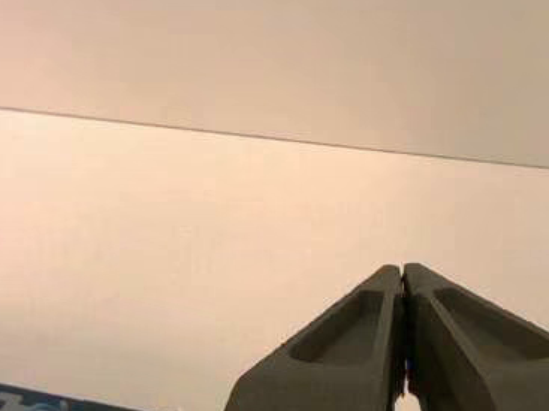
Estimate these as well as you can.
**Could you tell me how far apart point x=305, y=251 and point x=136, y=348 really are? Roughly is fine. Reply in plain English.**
The distance from point x=305, y=251 to point x=136, y=348 is 16 centimeters.

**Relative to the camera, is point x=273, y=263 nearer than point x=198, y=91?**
Yes.

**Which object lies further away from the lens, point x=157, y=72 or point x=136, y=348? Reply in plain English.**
Depth comparison of point x=157, y=72 and point x=136, y=348: the farther is point x=157, y=72.

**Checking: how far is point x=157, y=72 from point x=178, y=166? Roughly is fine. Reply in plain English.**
Taking depth into account, point x=157, y=72 and point x=178, y=166 are 10 centimeters apart.

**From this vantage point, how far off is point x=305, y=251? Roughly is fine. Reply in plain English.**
Point x=305, y=251 sits 59 centimeters from the camera.

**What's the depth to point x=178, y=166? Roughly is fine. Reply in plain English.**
Point x=178, y=166 lies at roughly 69 centimeters from the camera.

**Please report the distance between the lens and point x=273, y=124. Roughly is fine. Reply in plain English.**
Seen from the camera, point x=273, y=124 lies at a depth of 69 centimeters.

